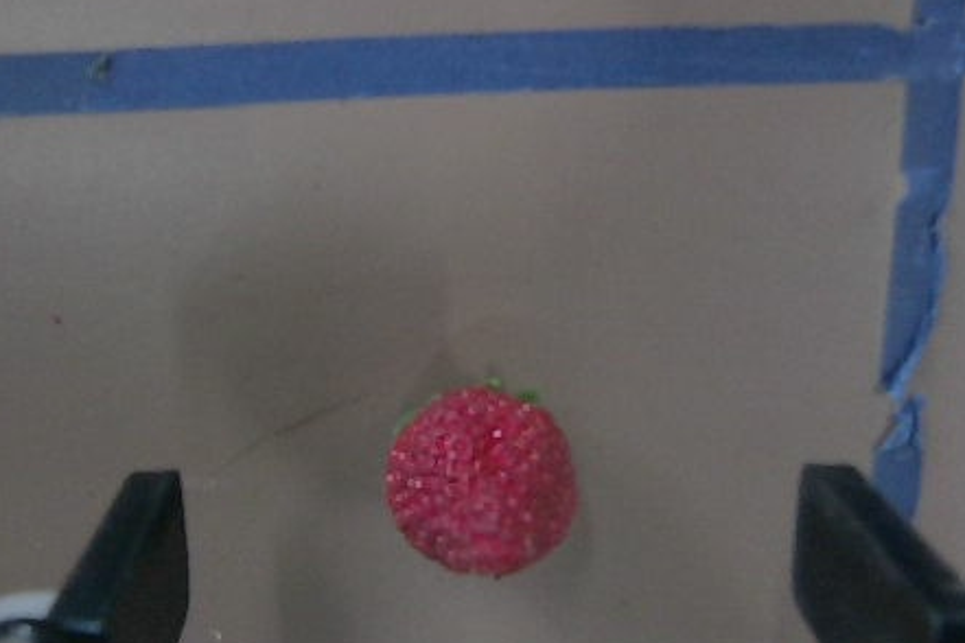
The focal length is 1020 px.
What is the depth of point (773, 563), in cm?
19.4
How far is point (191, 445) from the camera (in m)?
0.18
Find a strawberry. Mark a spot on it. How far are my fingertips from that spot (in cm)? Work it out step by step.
Where the fingertips would meet: at (487, 498), depth ~ 15.9 cm
Strawberry: at (480, 477), depth ~ 16.5 cm
Forward = object depth - fingertip depth = 16.5 - 15.9 = 0.6 cm
Right of the fingertips ~ -0.1 cm
Down from the fingertips ~ -0.2 cm
Total distance = sqrt(forward**2 + right**2 + down**2) = sqrt(0.6**2 + (-0.1)**2 + (-0.2)**2) = 0.6 cm
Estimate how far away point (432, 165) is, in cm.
17.1
